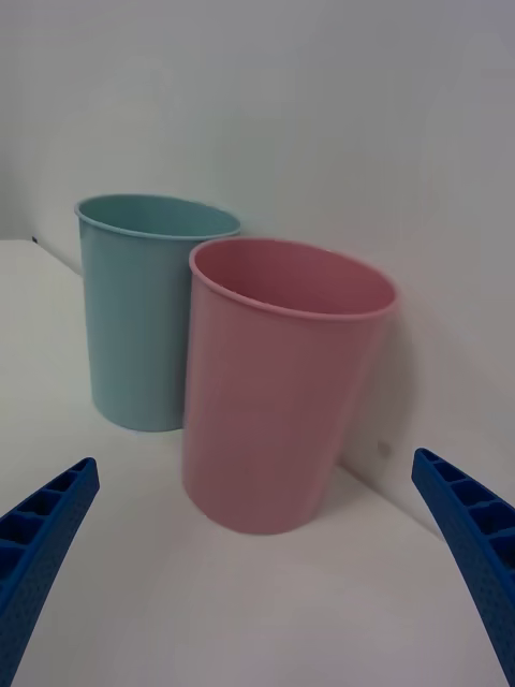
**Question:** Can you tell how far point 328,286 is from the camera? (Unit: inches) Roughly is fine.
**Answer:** 15 in.

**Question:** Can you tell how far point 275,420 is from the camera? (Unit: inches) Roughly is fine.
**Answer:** 12 in.

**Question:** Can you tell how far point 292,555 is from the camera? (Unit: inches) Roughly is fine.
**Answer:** 14 in.

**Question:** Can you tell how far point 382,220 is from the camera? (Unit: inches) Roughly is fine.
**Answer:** 14 in.

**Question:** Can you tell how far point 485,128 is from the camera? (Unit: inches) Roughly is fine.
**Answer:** 12 in.

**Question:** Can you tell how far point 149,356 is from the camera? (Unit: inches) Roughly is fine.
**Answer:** 16 in.

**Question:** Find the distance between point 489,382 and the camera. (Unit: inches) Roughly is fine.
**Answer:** 13 in.

